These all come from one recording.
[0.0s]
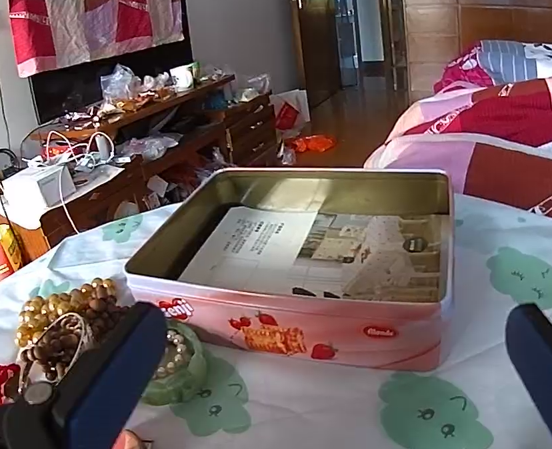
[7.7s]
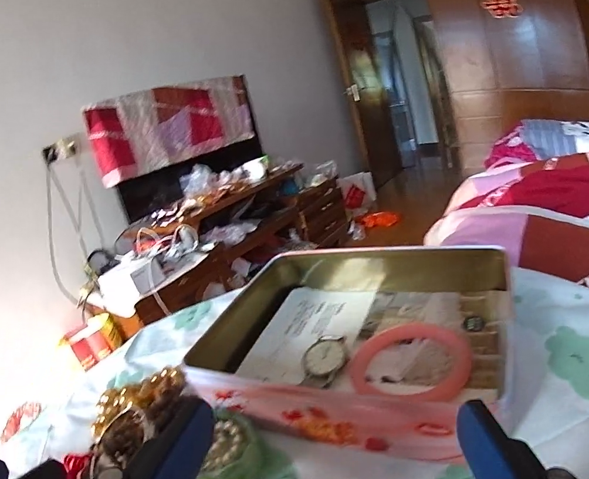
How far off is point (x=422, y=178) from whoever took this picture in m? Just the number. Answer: 3.3
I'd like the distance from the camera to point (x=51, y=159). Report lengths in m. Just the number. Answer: 1.2
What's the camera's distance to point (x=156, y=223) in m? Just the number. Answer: 1.4
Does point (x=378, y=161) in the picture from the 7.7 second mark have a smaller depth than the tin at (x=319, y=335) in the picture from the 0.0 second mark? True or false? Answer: false
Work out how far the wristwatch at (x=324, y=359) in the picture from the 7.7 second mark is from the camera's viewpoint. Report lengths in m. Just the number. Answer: 0.2
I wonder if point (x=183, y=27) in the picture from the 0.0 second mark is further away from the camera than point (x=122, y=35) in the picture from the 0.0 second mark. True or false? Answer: true
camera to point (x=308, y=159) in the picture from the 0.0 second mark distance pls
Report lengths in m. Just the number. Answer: 2.2
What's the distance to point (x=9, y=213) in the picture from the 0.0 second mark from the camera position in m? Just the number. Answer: 1.1
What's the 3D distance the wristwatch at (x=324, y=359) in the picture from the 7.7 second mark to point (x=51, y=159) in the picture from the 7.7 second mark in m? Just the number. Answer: 1.5
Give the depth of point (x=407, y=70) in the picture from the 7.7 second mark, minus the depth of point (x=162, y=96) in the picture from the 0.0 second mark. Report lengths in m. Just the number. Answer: 2.2
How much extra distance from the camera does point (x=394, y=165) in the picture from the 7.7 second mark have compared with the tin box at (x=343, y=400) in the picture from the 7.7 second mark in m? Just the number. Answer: 3.4
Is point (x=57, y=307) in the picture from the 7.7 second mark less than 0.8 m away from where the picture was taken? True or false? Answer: false
